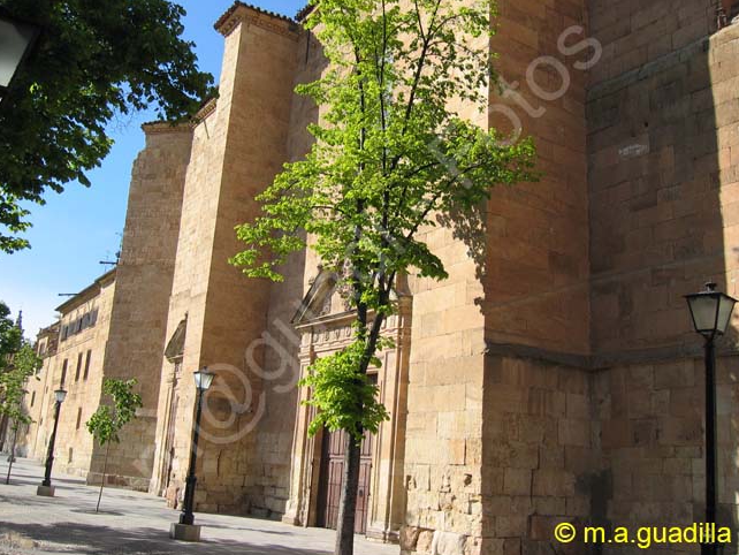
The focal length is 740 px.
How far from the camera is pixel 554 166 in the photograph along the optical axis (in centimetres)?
1027

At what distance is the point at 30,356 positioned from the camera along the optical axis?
3578 cm

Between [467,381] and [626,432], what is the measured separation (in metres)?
2.15

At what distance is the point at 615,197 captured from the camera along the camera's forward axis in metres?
10.1

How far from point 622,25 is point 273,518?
38.2 ft

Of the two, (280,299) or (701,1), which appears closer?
(701,1)

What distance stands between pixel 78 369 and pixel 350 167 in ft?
96.9

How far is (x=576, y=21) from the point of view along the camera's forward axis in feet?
36.6

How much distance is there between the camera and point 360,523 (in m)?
12.7

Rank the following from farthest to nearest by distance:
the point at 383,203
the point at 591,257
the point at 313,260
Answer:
1. the point at 313,260
2. the point at 591,257
3. the point at 383,203

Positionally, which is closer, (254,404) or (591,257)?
(591,257)

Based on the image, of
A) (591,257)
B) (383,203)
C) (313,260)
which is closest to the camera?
(383,203)

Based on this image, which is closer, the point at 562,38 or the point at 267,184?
the point at 562,38

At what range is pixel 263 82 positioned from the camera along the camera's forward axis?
1919cm

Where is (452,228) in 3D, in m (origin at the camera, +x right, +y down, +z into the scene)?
(1.10, -0.65, 9.82)

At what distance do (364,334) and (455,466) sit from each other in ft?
6.42

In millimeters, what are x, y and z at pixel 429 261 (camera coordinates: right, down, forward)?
(684, -176, 8423)

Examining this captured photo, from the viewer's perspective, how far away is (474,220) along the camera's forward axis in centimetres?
946

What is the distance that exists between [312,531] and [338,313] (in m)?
3.99

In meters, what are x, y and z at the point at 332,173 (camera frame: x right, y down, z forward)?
(-0.44, -1.23, 8.77)

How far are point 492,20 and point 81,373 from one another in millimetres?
28449

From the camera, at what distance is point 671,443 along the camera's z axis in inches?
343

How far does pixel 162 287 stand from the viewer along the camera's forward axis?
26.3m
